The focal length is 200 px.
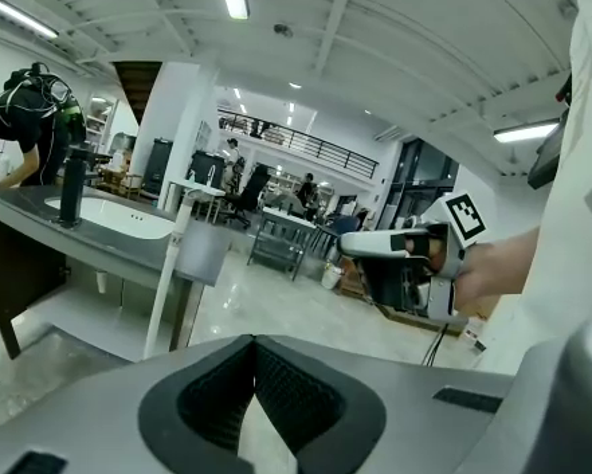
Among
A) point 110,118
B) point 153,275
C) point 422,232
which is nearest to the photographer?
point 422,232

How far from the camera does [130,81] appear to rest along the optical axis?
8.430ft

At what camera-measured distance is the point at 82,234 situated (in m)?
0.287

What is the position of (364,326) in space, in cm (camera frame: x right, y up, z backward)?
(77.8, -97.6, -215.6)

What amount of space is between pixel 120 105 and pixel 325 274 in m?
5.836

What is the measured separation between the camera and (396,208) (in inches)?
273.63

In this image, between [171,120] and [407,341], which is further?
[171,120]

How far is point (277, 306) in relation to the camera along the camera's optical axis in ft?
6.114

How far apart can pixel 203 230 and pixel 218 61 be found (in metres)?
3.037

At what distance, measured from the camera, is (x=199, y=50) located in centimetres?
211.7

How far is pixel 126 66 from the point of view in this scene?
2247 mm

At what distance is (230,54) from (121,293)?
3.271 metres

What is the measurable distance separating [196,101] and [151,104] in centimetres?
92.1

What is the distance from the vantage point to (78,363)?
1.634 feet

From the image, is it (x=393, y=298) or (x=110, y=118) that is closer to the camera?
(x=393, y=298)

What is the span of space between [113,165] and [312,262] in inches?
126.90

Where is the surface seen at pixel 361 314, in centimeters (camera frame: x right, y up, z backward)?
(83.4, -95.0, -245.3)

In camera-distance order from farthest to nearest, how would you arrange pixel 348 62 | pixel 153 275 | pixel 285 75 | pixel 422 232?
pixel 285 75
pixel 348 62
pixel 153 275
pixel 422 232

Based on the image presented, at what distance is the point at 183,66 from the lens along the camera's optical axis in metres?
2.330

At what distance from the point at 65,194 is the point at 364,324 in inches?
101.81

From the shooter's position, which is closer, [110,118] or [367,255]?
[367,255]

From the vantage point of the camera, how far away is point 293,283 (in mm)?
2565

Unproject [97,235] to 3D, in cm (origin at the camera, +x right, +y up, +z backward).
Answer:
(-43.1, 0.3, -31.5)
